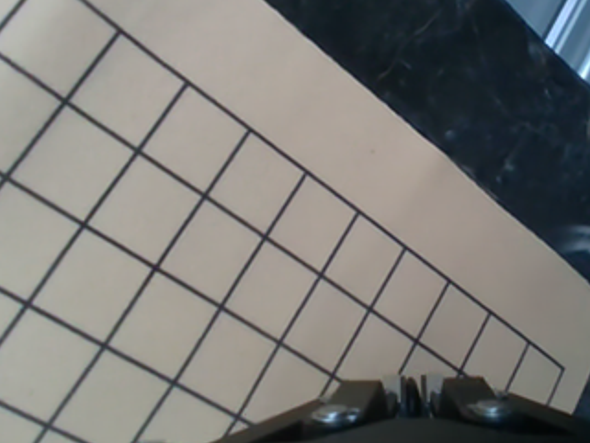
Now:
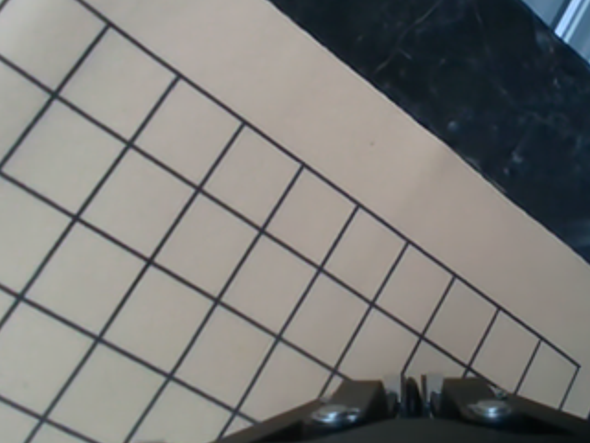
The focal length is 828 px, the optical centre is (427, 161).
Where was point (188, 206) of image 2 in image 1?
[194, 213]
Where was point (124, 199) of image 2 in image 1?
[131, 206]
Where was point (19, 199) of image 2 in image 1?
[28, 205]
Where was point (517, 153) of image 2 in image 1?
[509, 161]
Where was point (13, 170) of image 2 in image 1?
[22, 176]
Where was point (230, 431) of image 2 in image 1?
[231, 433]
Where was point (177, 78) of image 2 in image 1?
[185, 85]
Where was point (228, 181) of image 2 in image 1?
[234, 187]
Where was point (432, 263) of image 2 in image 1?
[428, 269]
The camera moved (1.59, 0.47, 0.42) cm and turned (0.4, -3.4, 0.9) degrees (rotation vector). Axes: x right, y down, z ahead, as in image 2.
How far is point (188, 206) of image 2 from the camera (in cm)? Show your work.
Same point in image 1: (194, 213)
Lens distortion: small
Without the rotation = (194, 213) rotated by (-0.4, 3.4, -0.9) degrees = (247, 221)
Shift in x = 247 - 188 = 59 px
Pixels from centre = 247 - 427 = -180 px
Depth = (focal length * move right - pixels from centre * move ahead) / shift = (828 * 1.59 - (-180) * 0.42) / 59 = (1316.52 - (-75.6)) / 59 = 1392.12 / 59 = 23.6 cm
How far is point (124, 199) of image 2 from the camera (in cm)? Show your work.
Same point in image 1: (131, 206)
Lens distortion: small
Without the rotation = (131, 206) rotated by (-0.4, 3.4, -0.9) degrees = (186, 215)
Shift in x = 186 - 124 = 62 px
Pixels from centre = 186 - 427 = -241 px
Depth = (focal length * move right - pixels from centre * move ahead) / shift = (828 * 1.59 - (-241) * 0.42) / 62 = (1316.52 - (-101.22)) / 62 = 1417.74 / 62 = 22.9 cm
